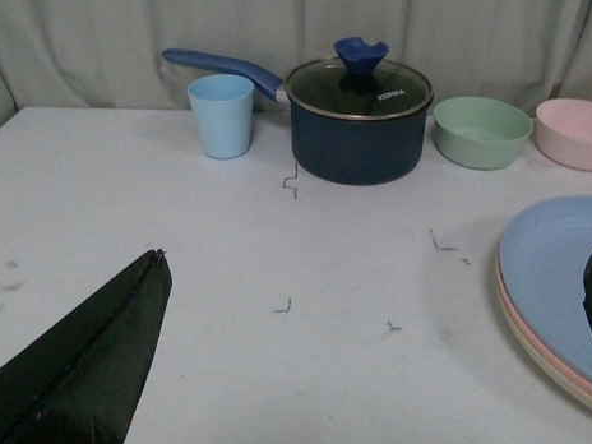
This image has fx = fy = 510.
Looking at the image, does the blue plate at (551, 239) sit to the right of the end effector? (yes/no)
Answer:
yes
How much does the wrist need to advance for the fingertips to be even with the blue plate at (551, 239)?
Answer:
Still 28.8 centimeters.
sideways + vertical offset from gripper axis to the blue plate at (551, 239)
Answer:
The gripper should go 20.8 centimeters to the right and 24.0 centimeters down.
